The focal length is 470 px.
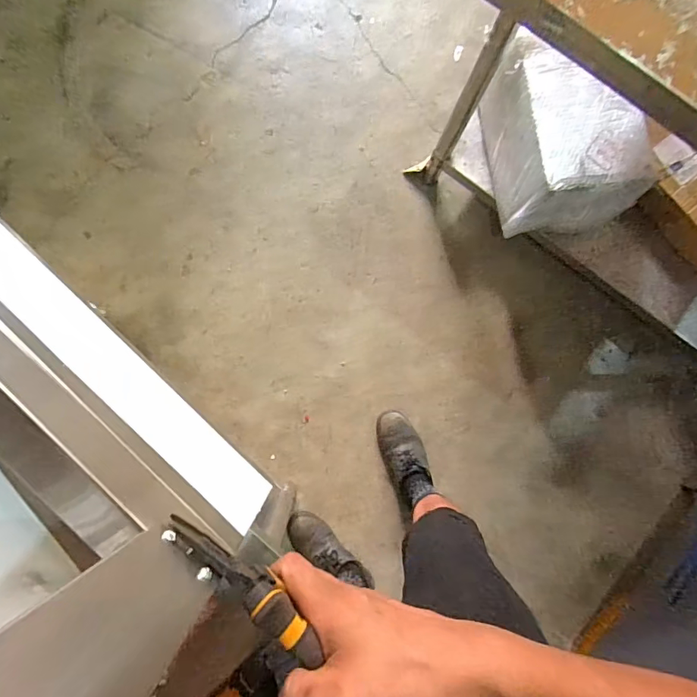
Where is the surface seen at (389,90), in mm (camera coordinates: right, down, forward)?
(129, -815, 1468)

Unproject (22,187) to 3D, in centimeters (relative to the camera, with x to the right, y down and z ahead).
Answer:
(-97.3, -48.2, 139.0)

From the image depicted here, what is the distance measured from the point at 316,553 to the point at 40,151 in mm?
1435

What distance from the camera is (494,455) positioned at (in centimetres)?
141.7

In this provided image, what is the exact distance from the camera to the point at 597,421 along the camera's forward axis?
1.447m

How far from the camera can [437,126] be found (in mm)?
1469

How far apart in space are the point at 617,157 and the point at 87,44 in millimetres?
1581

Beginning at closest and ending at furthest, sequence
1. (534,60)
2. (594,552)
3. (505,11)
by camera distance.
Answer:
(505,11), (534,60), (594,552)

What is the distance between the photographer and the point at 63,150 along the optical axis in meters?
1.417

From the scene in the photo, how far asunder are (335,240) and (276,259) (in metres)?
0.191

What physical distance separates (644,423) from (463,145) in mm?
986

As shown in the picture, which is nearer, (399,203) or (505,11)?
(505,11)

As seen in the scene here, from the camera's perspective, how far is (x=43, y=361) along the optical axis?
0.322 m

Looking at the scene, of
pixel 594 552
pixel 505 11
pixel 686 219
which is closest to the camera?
pixel 505 11

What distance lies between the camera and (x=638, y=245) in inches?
51.12

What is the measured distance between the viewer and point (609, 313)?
1403 mm

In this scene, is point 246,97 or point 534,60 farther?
point 246,97

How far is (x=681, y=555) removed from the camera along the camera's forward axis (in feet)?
4.344

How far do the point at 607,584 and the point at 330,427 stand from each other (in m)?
0.912

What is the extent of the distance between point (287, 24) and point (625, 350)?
147.9cm

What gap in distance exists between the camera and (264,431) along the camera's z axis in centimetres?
137.3

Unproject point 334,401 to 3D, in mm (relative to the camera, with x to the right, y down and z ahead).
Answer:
(-42, 160, 1396)
